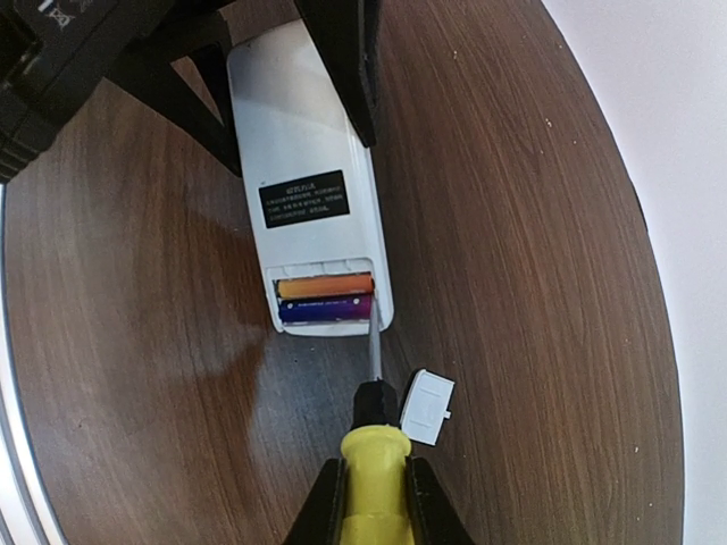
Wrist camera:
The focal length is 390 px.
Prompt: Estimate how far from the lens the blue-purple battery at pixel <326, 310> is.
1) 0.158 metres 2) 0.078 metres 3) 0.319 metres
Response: 1

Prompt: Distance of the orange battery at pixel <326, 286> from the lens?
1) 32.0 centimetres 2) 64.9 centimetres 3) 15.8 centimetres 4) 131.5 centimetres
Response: 3

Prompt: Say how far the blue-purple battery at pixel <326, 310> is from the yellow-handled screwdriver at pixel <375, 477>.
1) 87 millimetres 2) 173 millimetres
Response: 1

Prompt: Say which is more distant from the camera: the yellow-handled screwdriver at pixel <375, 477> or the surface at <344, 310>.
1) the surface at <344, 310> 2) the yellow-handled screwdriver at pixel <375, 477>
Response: 1

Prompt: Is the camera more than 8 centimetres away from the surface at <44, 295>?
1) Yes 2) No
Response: 1

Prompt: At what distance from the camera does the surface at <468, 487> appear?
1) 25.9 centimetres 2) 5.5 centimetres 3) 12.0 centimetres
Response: 1

